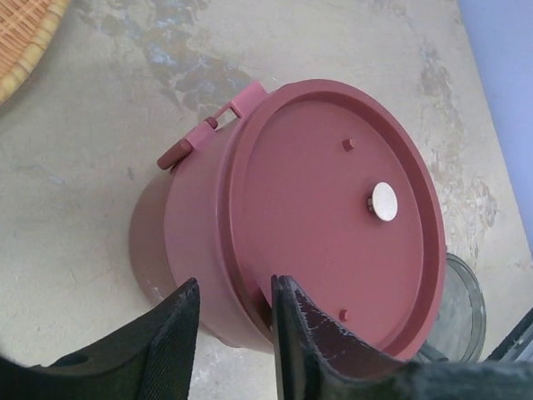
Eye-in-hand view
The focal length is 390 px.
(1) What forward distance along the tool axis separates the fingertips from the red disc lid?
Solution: 4.6 centimeters.
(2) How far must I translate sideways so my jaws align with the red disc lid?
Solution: 4.1 centimeters right.
